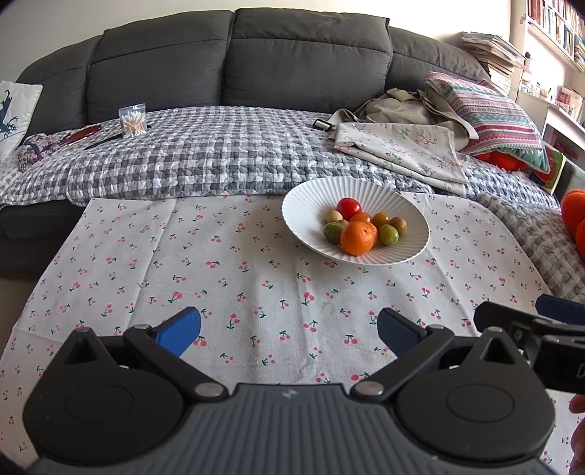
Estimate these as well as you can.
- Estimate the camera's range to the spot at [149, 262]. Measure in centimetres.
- 33.8 cm
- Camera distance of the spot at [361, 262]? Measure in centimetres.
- 31.1 cm
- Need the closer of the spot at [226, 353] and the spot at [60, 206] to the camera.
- the spot at [226, 353]
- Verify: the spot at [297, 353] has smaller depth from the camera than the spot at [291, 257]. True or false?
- true
